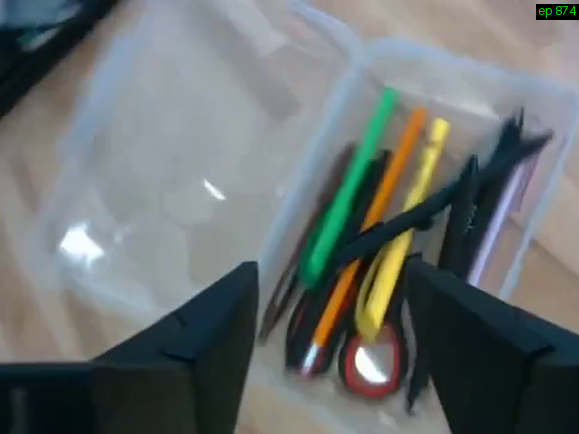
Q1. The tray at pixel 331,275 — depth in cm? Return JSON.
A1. {"estimate_cm": 22.6}

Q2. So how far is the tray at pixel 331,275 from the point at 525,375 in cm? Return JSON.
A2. {"estimate_cm": 16.7}

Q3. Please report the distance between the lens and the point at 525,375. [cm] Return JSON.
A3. {"estimate_cm": 6.0}

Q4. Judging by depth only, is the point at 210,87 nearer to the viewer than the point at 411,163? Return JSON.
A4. {"estimate": false}

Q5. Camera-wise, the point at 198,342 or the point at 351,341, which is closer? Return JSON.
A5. {"estimate": "point at 198,342"}

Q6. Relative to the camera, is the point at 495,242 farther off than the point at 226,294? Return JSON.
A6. {"estimate": true}

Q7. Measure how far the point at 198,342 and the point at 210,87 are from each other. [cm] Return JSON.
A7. {"estimate_cm": 26.4}

